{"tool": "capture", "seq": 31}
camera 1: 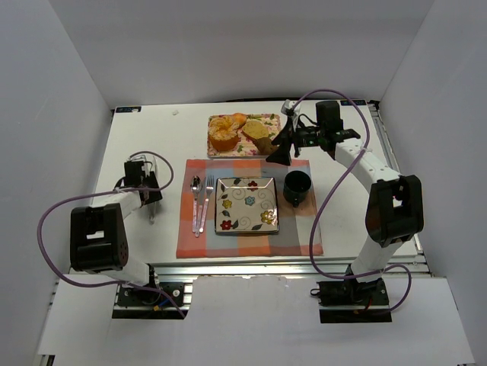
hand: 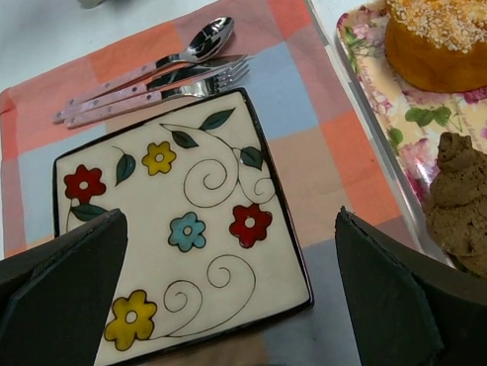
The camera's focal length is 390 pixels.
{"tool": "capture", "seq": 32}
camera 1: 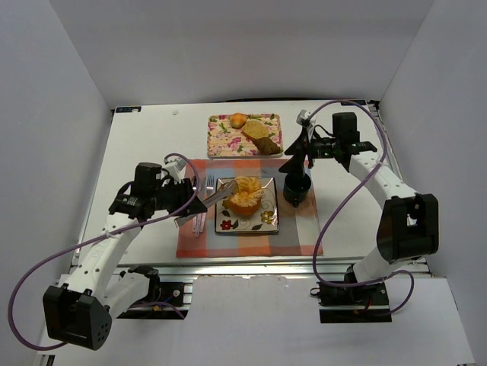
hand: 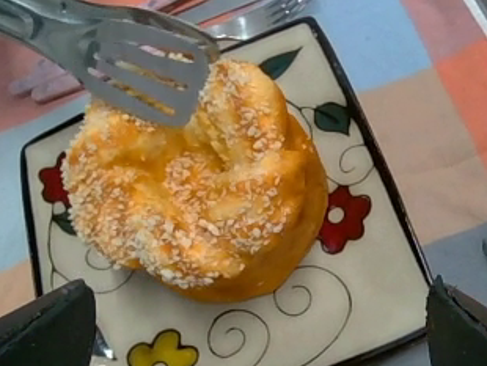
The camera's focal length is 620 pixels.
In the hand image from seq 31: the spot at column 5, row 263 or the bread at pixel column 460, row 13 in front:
the spot at column 5, row 263
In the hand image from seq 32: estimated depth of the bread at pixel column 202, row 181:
12 in
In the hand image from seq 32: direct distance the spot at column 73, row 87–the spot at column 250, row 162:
8 in
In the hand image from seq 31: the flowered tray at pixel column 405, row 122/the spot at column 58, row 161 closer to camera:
the flowered tray at pixel column 405, row 122
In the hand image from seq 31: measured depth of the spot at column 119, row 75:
17 in
